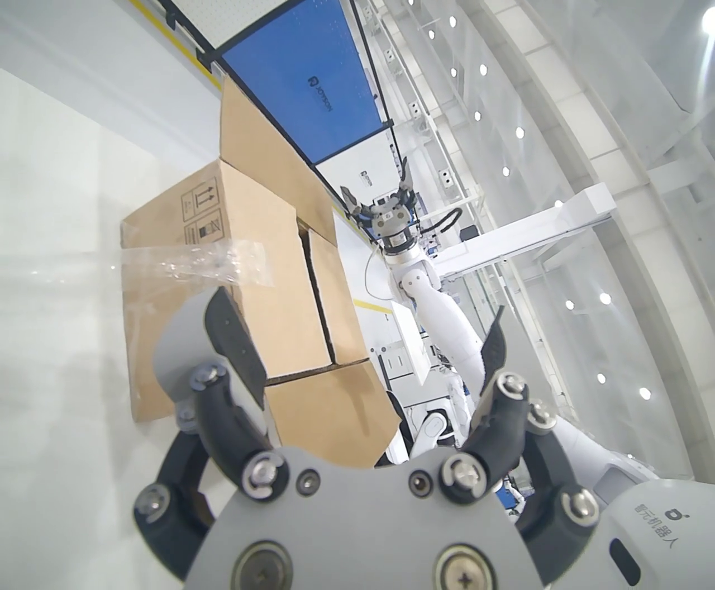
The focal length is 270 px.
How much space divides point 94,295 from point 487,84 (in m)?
7.827

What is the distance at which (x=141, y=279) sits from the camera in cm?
27.7

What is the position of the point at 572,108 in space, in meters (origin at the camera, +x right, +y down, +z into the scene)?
(3.815, -3.449, 4.571)

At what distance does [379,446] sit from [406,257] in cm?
32.2

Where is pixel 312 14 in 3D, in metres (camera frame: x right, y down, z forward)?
(-0.380, -2.030, 1.795)

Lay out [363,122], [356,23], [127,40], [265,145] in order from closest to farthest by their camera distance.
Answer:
[265,145]
[127,40]
[356,23]
[363,122]

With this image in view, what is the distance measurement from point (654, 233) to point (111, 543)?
263.43 inches

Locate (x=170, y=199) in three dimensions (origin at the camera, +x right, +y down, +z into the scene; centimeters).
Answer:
(-21.6, -10.6, 28.7)

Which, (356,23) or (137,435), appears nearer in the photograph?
(137,435)

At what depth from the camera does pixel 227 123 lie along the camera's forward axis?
0.283 m

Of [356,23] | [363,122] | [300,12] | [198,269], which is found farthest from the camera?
[363,122]

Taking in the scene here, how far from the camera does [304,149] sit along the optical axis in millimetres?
2920

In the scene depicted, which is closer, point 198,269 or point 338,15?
point 198,269

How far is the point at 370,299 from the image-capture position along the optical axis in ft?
13.284

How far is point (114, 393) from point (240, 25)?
254.6 cm

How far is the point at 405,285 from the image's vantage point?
1.728 feet

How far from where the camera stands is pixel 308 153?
298.8 centimetres

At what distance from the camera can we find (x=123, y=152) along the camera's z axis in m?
0.339

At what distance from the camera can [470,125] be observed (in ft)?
21.713

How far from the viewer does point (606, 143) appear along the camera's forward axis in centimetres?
438.9

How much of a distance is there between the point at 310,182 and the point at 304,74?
2.438 meters

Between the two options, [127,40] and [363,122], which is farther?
[363,122]

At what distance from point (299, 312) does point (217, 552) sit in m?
0.267
